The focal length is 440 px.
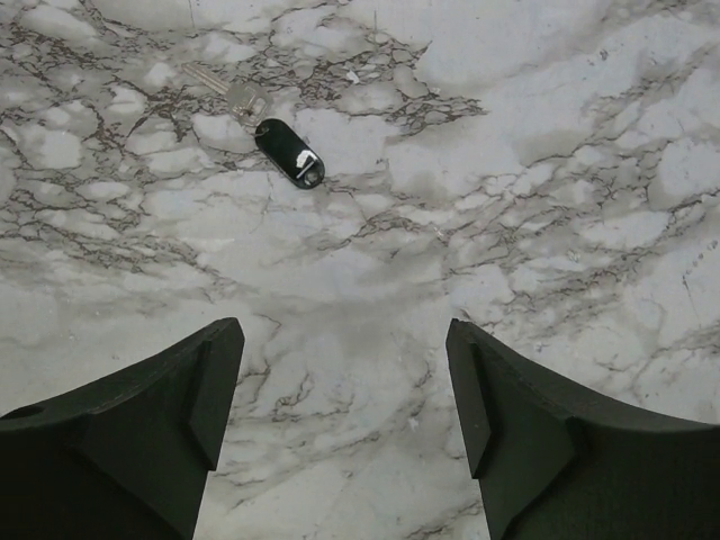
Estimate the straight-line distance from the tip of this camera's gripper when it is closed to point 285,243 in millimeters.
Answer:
129

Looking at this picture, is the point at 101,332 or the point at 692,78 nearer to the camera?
the point at 101,332

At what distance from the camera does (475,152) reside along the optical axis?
11.44 inches

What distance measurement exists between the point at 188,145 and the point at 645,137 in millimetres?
315

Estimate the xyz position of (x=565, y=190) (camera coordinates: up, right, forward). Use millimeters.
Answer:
(59, 141, 306)

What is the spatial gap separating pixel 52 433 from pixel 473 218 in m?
0.27

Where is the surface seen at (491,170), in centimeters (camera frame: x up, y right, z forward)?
(7.0, 8.5, 29.3)

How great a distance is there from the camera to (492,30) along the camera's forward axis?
29.1cm

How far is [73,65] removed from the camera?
23.9 cm

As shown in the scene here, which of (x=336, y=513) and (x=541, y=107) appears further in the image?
(x=541, y=107)

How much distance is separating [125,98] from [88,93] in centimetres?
1.9

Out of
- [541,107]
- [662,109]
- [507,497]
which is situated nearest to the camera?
[507,497]

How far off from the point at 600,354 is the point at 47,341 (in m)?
0.35

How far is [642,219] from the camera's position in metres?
0.32

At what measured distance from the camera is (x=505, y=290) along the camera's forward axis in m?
0.30

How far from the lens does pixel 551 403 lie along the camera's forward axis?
80mm

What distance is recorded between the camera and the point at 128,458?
0.264ft

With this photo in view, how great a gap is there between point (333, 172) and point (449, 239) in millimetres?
86

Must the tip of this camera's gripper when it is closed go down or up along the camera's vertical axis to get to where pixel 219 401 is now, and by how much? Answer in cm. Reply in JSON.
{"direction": "down", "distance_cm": 1.9}

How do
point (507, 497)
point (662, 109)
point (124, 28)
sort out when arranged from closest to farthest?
1. point (507, 497)
2. point (124, 28)
3. point (662, 109)

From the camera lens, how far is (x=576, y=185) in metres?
0.31

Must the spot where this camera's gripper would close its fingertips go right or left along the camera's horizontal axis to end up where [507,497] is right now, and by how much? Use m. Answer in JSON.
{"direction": "right", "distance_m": 0.038}

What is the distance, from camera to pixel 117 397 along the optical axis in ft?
0.27

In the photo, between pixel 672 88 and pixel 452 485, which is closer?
pixel 452 485

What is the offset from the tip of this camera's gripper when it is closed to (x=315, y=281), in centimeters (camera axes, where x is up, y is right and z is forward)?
(1.5, -2.3, 12.1)

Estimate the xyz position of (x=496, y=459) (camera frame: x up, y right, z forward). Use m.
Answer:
(-0.043, 0.031, 0.101)

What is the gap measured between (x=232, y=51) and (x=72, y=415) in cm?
24.4
